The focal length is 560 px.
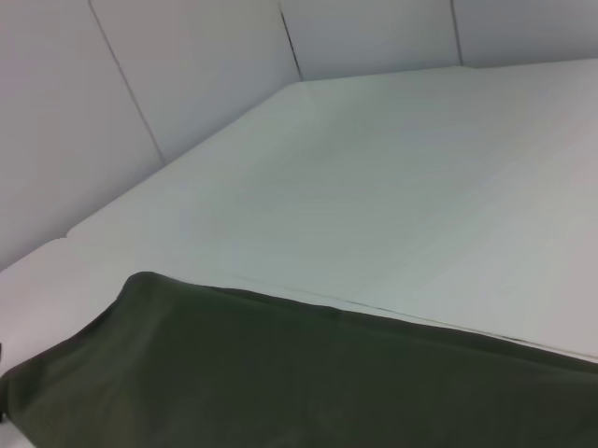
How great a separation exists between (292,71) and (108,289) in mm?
709

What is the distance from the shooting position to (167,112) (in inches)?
40.43

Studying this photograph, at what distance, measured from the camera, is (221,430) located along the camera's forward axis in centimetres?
41.6

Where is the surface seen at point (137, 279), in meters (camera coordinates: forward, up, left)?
(0.661, -0.063, 0.194)

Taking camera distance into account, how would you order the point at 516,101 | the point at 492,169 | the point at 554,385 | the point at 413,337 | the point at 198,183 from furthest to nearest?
1. the point at 198,183
2. the point at 516,101
3. the point at 492,169
4. the point at 413,337
5. the point at 554,385

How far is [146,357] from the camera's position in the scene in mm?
520

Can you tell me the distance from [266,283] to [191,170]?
17.35 inches

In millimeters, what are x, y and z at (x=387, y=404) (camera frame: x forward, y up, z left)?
(388, -122, -56)

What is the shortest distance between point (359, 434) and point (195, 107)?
818mm

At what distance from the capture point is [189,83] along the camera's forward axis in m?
1.046

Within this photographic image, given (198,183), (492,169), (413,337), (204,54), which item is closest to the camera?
(413,337)

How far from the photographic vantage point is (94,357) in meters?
0.545

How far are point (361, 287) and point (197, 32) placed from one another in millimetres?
705

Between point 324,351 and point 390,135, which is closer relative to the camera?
point 324,351

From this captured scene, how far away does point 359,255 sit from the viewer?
56.4 cm

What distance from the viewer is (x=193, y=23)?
3.363 ft

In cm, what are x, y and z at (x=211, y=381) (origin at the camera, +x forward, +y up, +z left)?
(46.7, -12.8, 7.7)

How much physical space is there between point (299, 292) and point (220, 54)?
0.683 meters

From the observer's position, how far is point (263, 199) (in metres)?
0.756

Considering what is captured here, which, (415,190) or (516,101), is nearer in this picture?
(415,190)

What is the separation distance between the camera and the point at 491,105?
2.588 ft

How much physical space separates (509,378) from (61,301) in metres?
0.532
